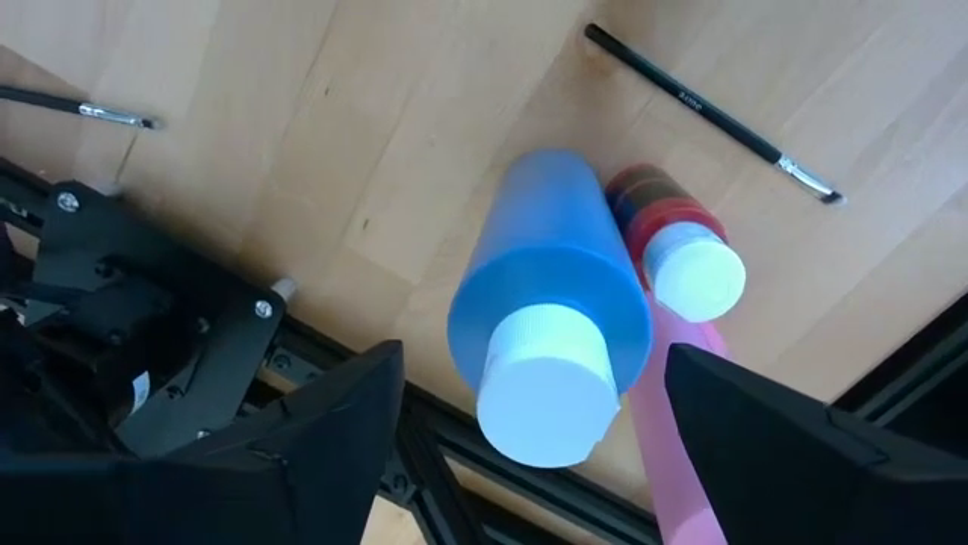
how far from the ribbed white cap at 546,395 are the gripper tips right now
1.5 centimeters

